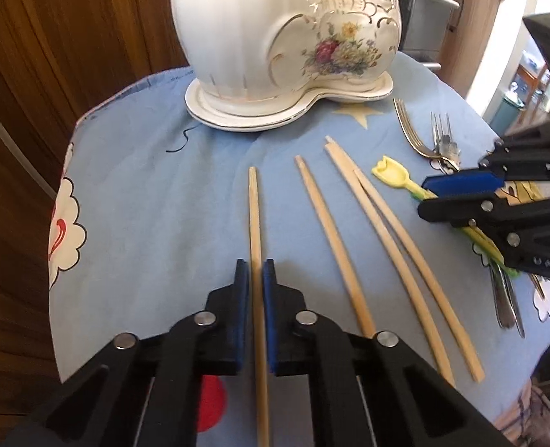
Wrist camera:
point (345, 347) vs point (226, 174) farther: Point (226, 174)
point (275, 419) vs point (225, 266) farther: Point (225, 266)
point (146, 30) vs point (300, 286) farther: Point (146, 30)
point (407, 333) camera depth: 0.114 meters
